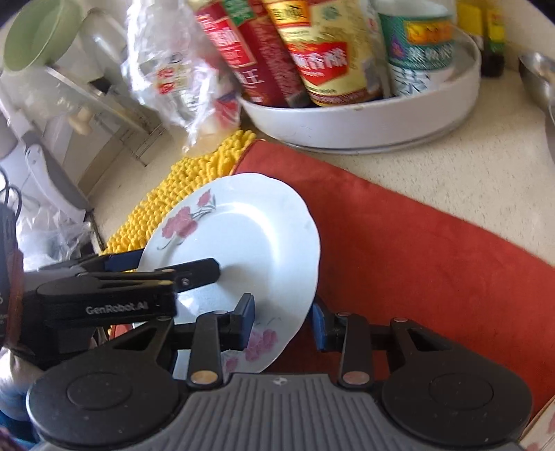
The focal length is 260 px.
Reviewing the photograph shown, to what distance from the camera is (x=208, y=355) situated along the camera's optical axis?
0.065 m

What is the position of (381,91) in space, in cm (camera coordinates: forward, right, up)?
(17.4, 8.2, 12.0)

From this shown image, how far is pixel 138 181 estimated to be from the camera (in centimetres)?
37.3

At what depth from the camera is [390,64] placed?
151 mm

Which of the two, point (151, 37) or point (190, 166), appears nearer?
point (151, 37)

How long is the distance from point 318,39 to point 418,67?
74 millimetres

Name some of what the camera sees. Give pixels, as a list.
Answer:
- green bowl (37,31)

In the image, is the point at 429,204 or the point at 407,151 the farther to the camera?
the point at 407,151

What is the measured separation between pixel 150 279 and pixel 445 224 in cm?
19.5

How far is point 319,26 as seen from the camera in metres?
0.120

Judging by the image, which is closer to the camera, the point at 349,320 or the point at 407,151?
the point at 349,320

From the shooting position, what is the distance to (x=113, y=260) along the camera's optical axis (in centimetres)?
20.3

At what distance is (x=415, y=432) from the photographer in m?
0.035

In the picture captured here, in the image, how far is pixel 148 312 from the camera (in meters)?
0.116

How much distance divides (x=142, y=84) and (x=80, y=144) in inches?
15.15

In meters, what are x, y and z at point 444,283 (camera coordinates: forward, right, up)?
(0.140, 0.105, -0.028)

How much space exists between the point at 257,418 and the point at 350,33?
0.645ft

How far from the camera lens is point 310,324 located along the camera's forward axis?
158 millimetres
